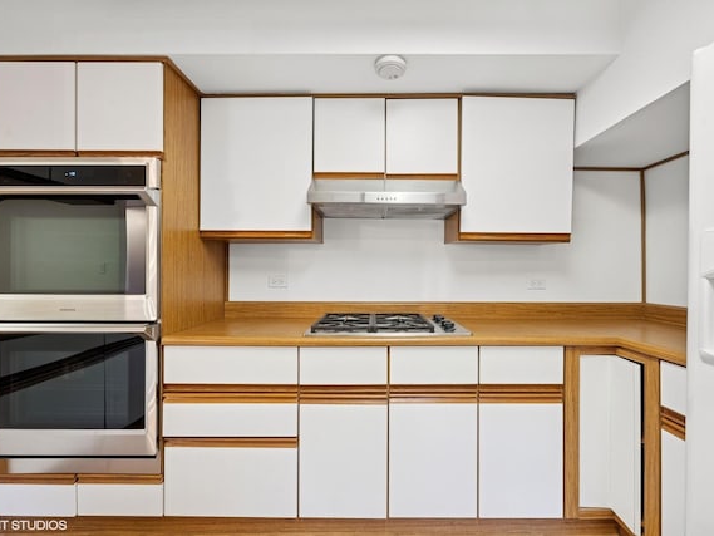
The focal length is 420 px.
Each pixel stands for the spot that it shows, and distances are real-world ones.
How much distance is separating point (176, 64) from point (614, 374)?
235 centimetres

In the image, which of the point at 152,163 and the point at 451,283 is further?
the point at 451,283

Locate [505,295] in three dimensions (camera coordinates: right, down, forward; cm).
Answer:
(89, 16, 249)

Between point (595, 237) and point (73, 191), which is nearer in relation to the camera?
point (73, 191)

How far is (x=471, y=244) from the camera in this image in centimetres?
249

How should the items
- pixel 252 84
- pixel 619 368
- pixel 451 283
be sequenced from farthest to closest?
pixel 451 283, pixel 252 84, pixel 619 368

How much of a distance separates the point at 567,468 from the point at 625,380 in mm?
458

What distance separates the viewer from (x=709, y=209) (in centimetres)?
108

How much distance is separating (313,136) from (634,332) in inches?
71.8

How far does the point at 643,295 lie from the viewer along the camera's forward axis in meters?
2.48

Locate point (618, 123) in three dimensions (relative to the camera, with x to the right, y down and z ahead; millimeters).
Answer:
(1121, -620, 1771)

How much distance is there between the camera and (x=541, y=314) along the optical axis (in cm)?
247

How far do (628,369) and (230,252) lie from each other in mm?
2112

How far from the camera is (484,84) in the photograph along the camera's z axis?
205cm

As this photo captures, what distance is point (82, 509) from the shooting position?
70.9 inches

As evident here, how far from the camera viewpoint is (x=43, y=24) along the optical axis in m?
1.79

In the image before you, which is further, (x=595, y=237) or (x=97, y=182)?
(x=595, y=237)

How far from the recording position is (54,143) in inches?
71.2

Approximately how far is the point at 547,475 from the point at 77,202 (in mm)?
2305

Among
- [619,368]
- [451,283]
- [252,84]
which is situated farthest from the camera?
[451,283]

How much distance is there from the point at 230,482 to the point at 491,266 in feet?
5.85

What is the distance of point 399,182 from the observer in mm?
2156

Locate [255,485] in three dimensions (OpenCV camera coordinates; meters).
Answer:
(-0.43, 0.93, 1.80)
